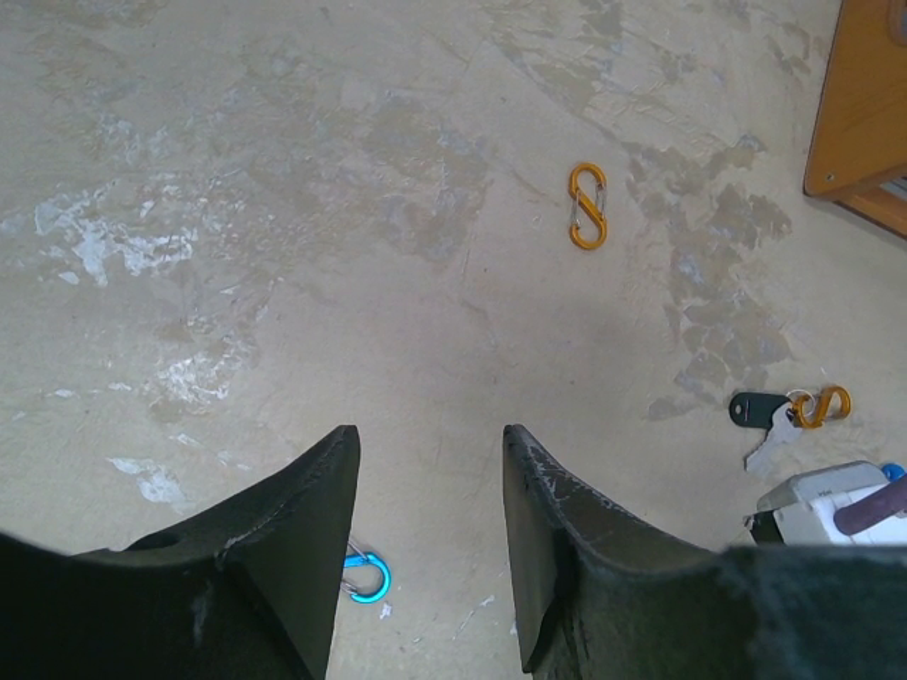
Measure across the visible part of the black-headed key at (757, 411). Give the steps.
True size ≈ 2.2 cm
Endpoints: (756, 428), (759, 393)
Size in the image = √((759 − 756)² + (428 − 393)²) = 35 px
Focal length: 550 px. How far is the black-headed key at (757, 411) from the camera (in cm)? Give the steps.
Distance from the camera = focal length × true size ÷ size in the image = 550 × 2.2 ÷ 35 = 34.6 cm
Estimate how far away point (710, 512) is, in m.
0.334
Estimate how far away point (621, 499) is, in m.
0.319
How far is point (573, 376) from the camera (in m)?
0.317
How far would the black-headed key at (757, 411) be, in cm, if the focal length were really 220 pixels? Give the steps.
Distance from the camera = focal length × true size ÷ size in the image = 220 × 2.2 ÷ 35 = 13.8 cm
